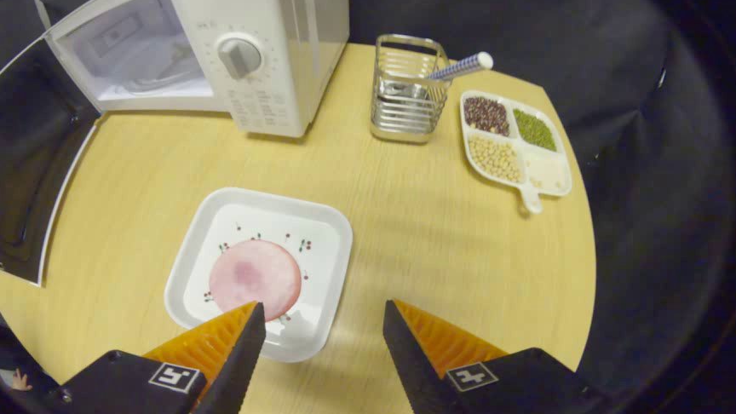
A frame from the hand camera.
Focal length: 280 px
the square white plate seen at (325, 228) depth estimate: 25.5 centimetres
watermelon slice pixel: not in the image
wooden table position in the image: (449, 245)
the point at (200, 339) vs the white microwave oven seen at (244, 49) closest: the point at (200, 339)
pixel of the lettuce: not visible
